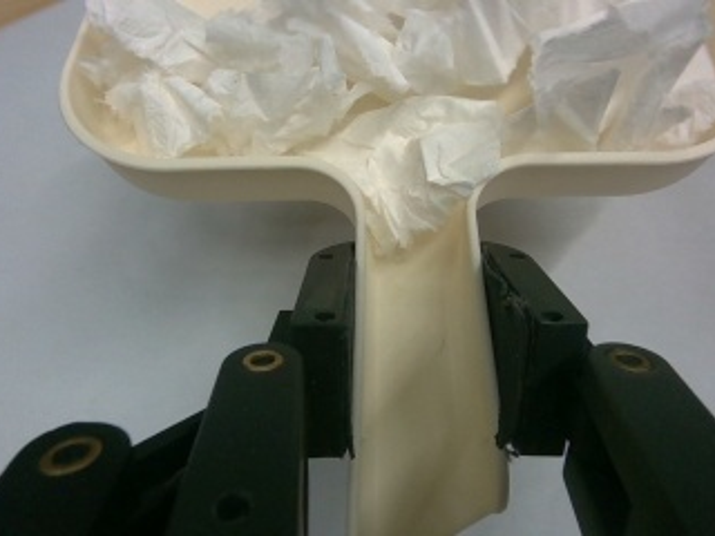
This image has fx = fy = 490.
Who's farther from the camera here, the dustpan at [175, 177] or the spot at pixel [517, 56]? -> the spot at pixel [517, 56]
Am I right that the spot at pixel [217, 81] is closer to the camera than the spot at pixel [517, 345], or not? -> no
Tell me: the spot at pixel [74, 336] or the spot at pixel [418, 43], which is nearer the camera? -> the spot at pixel [418, 43]
